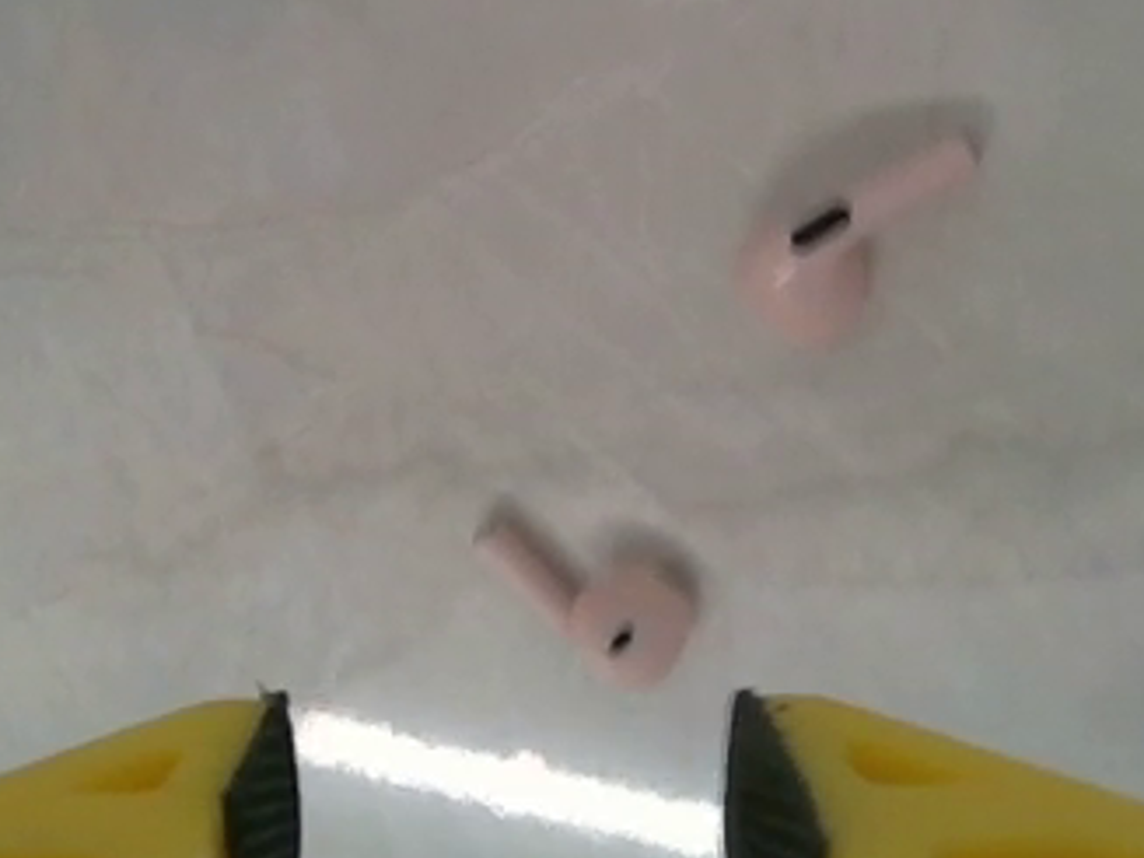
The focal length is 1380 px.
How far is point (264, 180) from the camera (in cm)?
20.6
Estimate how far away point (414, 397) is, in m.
0.201
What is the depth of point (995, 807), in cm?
7.1
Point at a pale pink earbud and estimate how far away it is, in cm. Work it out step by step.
Location: (802, 271)
Opposite edges: (767, 319), (945, 141)
Size in the image = sqrt((945 - 767)^2 + (319 - 141)^2) = 252 px
Actual size ≈ 3.0 cm
Distance from the camera = focal length * actual size / size in the image = 1380 * 3.0 / 252 = 16.4 cm
